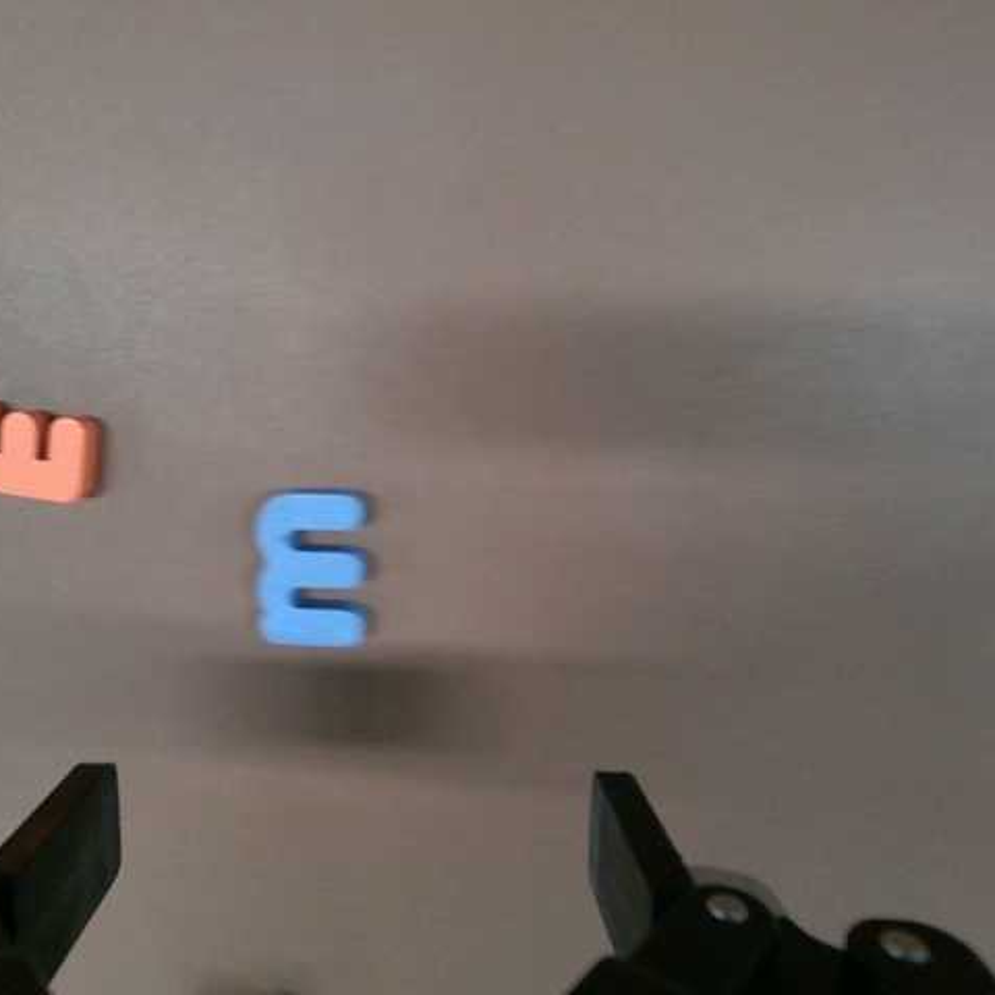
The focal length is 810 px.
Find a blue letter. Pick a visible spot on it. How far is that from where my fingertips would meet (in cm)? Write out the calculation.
Where the fingertips would meet: pixel (356, 810), depth ≈ 16.4 cm
Blue letter: pixel (297, 569), depth ≈ 18.8 cm
Forward = object depth - fingertip depth = 18.8 - 16.4 = 2.4 cm
Right of the fingertips ≈ -1.5 cm
Down from the fingertips ≈ -4.8 cm
Distance = √(forward² + right² + down²) = √(2.4² + (-1.5)² + (-4.8)²) = 5.6 cm
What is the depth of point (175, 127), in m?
0.177
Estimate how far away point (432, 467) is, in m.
0.189
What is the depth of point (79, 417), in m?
0.186
